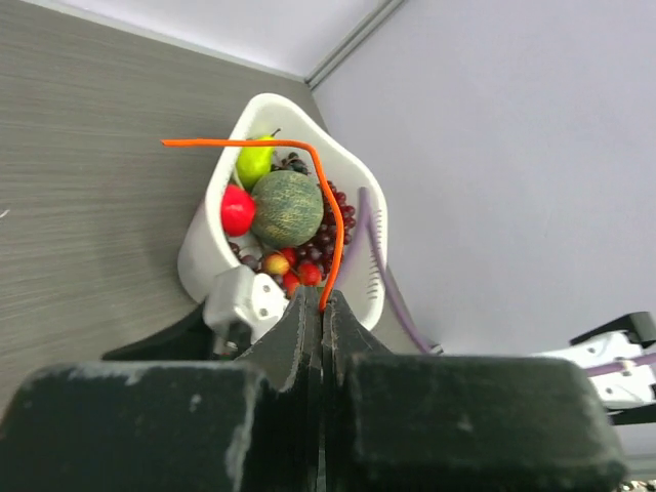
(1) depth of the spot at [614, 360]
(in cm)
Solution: around 34.6 centimeters
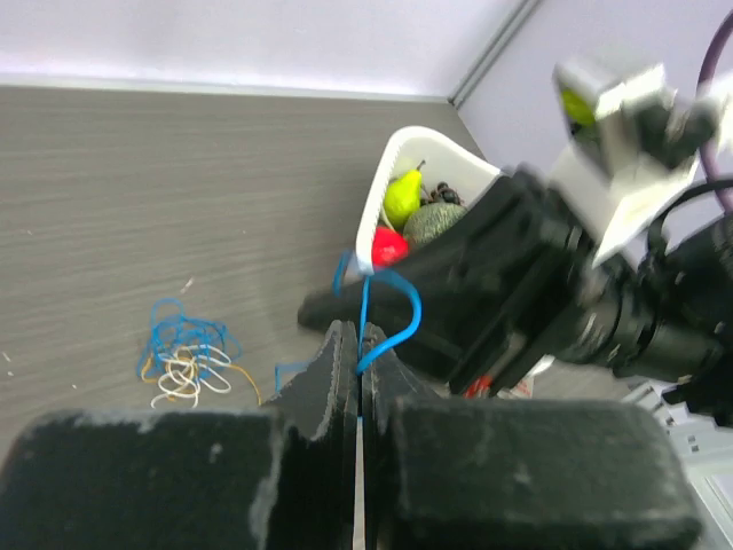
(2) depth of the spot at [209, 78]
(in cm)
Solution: around 73.0 centimeters
